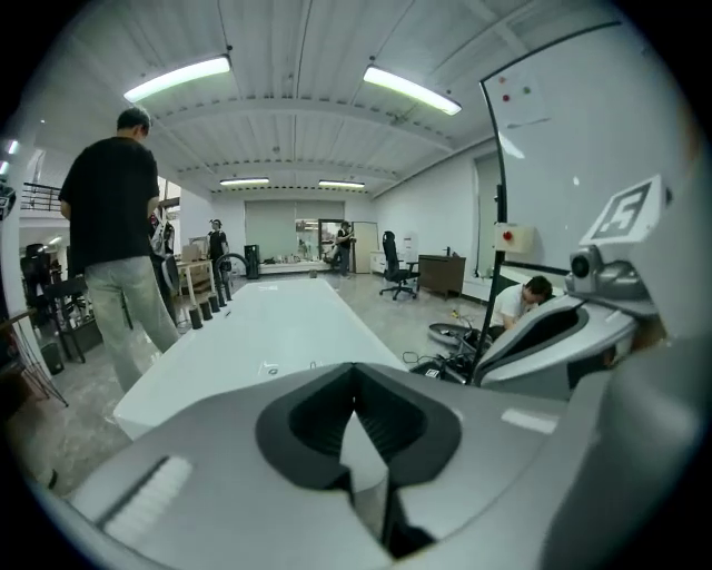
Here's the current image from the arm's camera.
So how far away from us is point (287, 185) in this picture? A rough figure will do. Tell me briefly.
=> Roughly 4.3 m from the viewpoint.
So how far away from us is point (381, 135) in this picture? A rough figure will do. Tell me briefly.
=> Roughly 2.3 m from the viewpoint.
So how far away from us is point (337, 173) in this picture? A rough figure will do. Tell me briefly.
=> Roughly 3.4 m from the viewpoint.
So how far away from us is point (365, 301) in this picture? A rough figure will do. Tell me briefly.
=> Roughly 2.7 m from the viewpoint.
